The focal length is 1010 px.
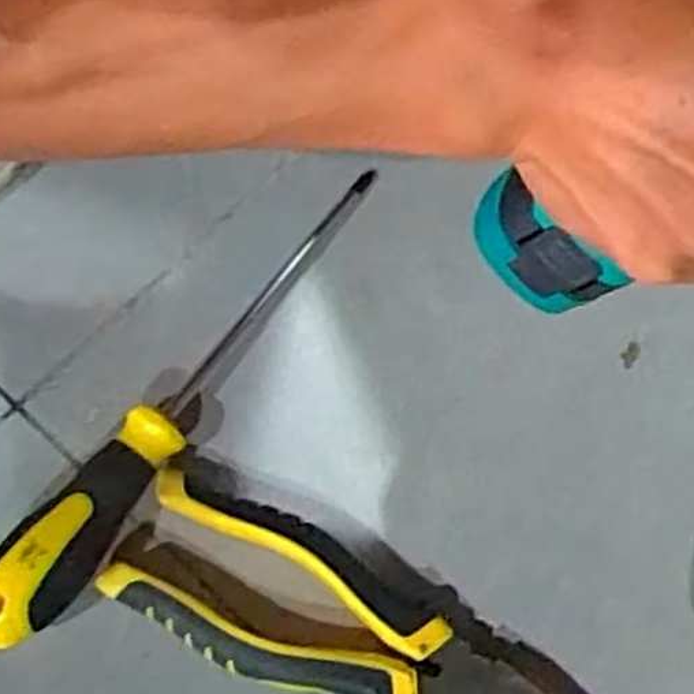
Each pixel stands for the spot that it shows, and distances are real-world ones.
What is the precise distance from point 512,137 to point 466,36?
0.029 metres

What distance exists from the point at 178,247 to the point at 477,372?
14.3 centimetres

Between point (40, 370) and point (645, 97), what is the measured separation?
0.285 meters

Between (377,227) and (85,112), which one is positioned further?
(377,227)

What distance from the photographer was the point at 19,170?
45.9cm

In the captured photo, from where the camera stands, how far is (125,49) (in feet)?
0.829

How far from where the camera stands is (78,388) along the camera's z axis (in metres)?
0.425

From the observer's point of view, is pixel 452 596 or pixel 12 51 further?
pixel 452 596

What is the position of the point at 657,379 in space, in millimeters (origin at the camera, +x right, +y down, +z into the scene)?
(137, 14, 440)

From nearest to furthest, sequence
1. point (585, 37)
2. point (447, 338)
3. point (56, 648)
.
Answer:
point (585, 37)
point (56, 648)
point (447, 338)

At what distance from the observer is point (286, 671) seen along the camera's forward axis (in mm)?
380

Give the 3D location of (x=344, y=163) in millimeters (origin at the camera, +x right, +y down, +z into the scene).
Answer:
(-1, -87, 477)

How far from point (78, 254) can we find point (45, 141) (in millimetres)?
186

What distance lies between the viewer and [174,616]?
14.92 inches

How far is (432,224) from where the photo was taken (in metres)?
0.454

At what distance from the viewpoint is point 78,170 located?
457 millimetres

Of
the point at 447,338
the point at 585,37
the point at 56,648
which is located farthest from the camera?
the point at 447,338

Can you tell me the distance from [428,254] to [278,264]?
68mm

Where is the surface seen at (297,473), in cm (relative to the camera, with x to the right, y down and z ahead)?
(-2.0, 5.2, 41.5)

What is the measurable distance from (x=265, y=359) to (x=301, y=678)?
0.433 feet

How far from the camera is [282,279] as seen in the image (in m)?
0.449

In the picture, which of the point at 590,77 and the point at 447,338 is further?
the point at 447,338

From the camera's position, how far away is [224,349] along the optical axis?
0.434 metres
